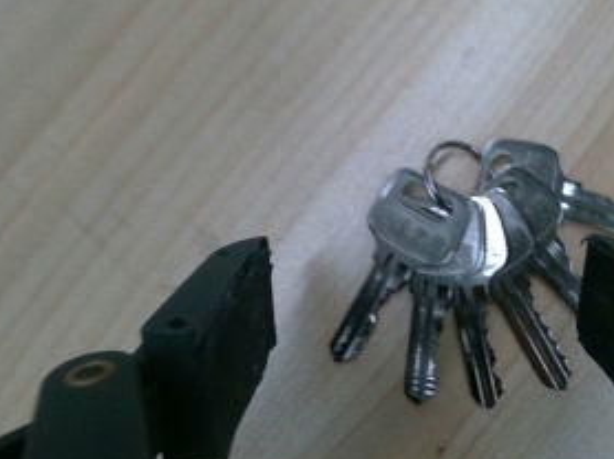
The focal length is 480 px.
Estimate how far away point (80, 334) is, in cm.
13.0
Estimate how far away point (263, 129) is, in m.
0.13
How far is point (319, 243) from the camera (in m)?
0.13
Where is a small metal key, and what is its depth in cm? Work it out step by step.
Pixel: (418, 230)
Edges: (348, 359), (428, 199)
Size in pixels = √((428 - 348)² + (359 - 199)²) = 179 px
Actual size ≈ 4.6 cm
Distance from the camera = focal length × actual size / size in pixels = 480 × 4.6 / 179 = 12.3 cm
